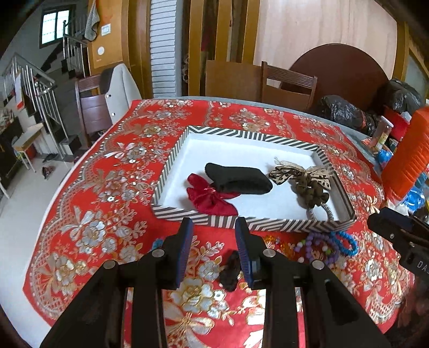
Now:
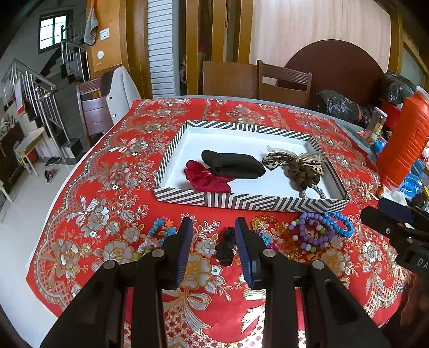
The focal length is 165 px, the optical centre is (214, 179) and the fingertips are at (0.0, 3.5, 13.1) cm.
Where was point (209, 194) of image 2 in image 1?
[214, 216]
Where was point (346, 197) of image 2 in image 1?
[354, 216]
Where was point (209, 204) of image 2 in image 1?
[212, 225]
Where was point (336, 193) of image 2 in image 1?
[344, 211]
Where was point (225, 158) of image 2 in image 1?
[230, 173]
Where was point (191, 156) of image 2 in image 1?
[192, 166]
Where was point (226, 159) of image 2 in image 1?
[231, 175]
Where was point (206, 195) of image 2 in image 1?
[210, 217]
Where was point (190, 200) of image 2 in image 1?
[192, 220]
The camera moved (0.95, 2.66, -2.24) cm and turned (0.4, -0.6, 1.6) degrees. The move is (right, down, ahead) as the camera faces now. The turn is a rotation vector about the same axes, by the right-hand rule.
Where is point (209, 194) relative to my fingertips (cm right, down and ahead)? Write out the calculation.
Same point in image 1: (214, 216)
Lens distortion: small
With the camera's turn undone = (214, 216) rotated by (-0.4, 0.6, -1.6) degrees = (217, 217)
Parallax in y = 217 - 194 = 23 px
Pixels from centre = 217 - 179 = 38 px
Depth = (focal length * move down - pixels from centre * move ahead) / parallax = (165 * 2.66 - 38 * (-2.24)) / 23 = (438.9 - (-85.12)) / 23 = 524.02 / 23 = 22.8 cm
Right of the camera = (x - centre x) * depth / focal length = (209 - 214) * 22.8 / 165 = -0.7 cm
Down from the camera = (y - centre y) * depth / focal length = (194 - 179) * 22.8 / 165 = 2.1 cm
Offset = (right, down, depth) - fingertips = (-0.7, 2.1, 22.8) - (0.0, 3.5, 13.1) = (-0.7, -1.4, 9.7) cm
Would the fingertips close on that exact spot? no
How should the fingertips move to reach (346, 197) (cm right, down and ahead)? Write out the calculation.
Same point in image 1: (354, 216)
Lens distortion: too large to triangulate
Estimated depth: about 22.2 cm
Right of the camera: about 23.3 cm
Down from the camera: about 3.1 cm
Offset = (right, down, depth) - fingertips = (23.3, 3.1, 22.2) - (0.0, 3.5, 13.1) = (23.3, -0.4, 9.1) cm
Would the fingertips close on that exact spot? no
